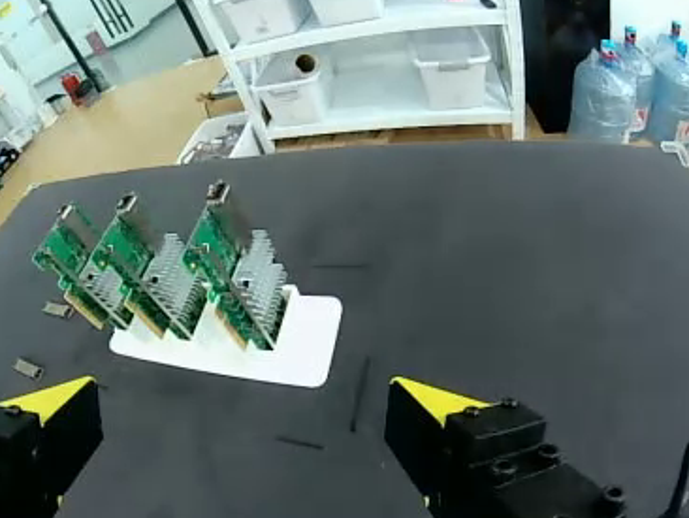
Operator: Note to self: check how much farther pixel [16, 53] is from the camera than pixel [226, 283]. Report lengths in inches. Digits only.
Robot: 98.2
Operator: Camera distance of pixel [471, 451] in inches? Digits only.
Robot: 2.9
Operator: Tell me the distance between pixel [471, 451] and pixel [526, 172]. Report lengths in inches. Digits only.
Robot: 14.7
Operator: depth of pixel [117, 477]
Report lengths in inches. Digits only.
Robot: 10.1
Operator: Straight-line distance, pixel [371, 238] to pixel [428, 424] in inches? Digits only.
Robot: 11.4
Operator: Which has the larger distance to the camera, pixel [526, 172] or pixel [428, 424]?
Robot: pixel [526, 172]
